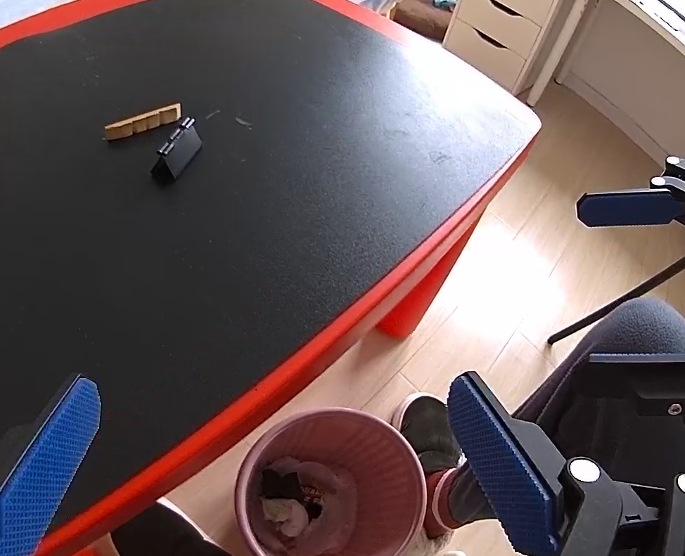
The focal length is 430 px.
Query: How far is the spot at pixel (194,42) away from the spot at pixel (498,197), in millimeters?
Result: I get 915 mm.
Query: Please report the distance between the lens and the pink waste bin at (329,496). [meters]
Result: 0.577 m or so.
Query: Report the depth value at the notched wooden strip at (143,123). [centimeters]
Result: That's 27.2 cm.
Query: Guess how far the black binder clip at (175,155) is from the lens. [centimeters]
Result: The depth is 25.1 cm.
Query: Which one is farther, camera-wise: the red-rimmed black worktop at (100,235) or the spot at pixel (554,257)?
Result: The spot at pixel (554,257) lies farther out.
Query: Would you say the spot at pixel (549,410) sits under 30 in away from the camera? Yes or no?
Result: yes
